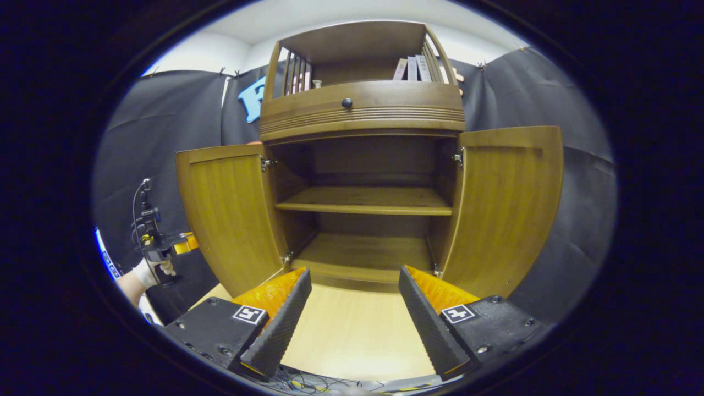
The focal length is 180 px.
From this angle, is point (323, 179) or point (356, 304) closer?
point (356, 304)

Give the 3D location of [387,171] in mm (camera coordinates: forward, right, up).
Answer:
(764, 154, 156)

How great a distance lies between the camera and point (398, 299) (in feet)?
1.733

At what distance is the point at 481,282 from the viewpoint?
239mm

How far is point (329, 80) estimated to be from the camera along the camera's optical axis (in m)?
0.672

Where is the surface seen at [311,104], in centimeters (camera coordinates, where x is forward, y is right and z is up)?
(38.6, -11.1, 29.3)

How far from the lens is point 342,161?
0.787m

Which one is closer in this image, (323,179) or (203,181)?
(203,181)

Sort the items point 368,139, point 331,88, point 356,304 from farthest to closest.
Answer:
point 368,139 > point 356,304 > point 331,88

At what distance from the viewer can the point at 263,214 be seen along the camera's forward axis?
0.503 meters

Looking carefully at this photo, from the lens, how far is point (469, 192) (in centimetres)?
32.2

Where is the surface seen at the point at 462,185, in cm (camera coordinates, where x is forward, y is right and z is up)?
(34.5, 25.3, 4.5)

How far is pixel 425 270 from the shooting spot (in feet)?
1.829

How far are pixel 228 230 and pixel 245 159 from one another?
226 millimetres

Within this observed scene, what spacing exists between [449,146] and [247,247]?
0.688m

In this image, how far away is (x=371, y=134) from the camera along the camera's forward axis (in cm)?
39.2

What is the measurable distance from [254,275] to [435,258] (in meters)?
0.623

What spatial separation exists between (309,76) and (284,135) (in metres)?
0.563

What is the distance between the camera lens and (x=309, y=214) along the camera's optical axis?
0.821 meters

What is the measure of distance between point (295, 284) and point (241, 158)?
0.436 m

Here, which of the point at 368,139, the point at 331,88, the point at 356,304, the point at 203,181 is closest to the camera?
the point at 203,181

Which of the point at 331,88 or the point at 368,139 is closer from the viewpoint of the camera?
the point at 331,88

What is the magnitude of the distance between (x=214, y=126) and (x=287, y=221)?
0.873m
